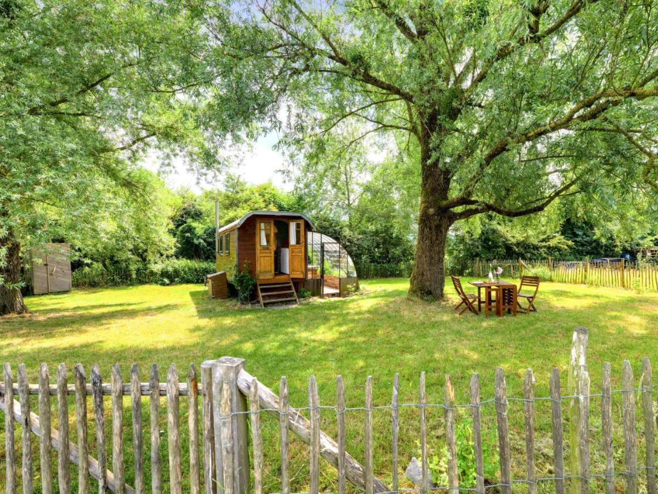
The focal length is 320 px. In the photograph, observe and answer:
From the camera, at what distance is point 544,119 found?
15.2 feet

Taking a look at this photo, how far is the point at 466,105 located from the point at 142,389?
25.0 feet

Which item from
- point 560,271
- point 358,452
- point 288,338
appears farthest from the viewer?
point 560,271

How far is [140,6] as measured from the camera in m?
7.00

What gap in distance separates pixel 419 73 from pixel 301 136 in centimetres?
296

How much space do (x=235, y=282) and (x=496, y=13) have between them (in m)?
9.84

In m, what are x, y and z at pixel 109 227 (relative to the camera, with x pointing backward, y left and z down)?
(-8.50, 5.63, -0.50)

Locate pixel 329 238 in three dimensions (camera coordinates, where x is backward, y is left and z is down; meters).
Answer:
(-13.88, -0.05, -0.37)

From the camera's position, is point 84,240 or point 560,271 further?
point 560,271

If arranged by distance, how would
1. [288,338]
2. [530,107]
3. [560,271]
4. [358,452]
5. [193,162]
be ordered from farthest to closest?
1. [560,271]
2. [193,162]
3. [288,338]
4. [530,107]
5. [358,452]

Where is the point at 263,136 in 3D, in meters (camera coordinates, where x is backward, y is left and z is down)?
(-6.96, 1.40, -2.37)

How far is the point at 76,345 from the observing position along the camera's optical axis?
6.57 metres

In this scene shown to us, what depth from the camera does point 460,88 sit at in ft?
24.2

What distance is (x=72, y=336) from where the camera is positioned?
7346 mm

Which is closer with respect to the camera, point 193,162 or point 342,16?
point 342,16

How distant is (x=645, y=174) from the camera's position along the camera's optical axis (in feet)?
16.5

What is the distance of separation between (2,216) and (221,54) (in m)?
4.89

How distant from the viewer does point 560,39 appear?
16.5ft

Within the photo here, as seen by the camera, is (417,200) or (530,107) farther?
(417,200)

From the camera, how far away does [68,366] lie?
5565 mm

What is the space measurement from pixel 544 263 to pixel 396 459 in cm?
1867

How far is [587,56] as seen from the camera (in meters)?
5.06

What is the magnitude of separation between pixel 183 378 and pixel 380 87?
7679 millimetres
